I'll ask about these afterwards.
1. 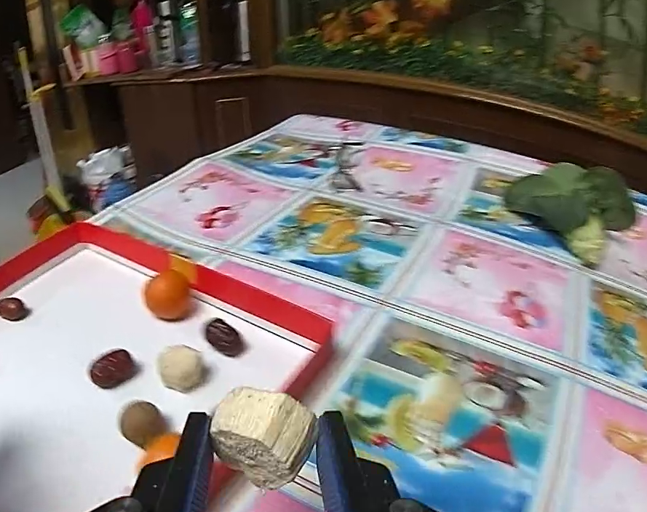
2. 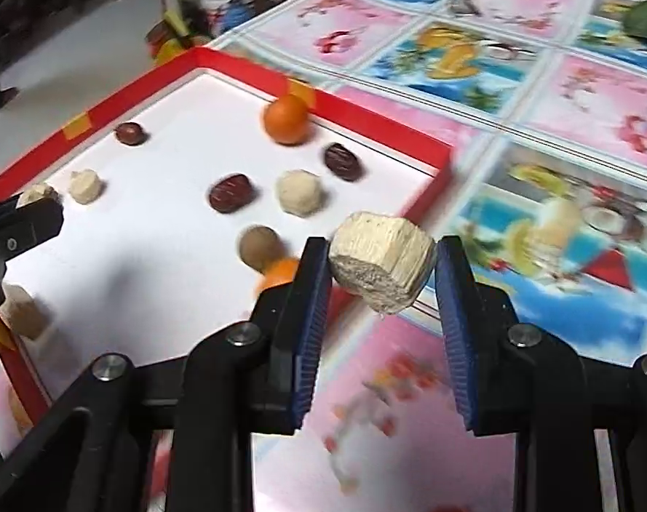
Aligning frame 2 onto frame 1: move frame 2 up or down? down
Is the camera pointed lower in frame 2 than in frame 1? yes
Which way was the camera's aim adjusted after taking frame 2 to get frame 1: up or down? up
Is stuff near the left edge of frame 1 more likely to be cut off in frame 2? no
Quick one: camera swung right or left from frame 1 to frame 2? left
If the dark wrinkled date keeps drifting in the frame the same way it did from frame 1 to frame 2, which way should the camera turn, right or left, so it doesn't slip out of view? right
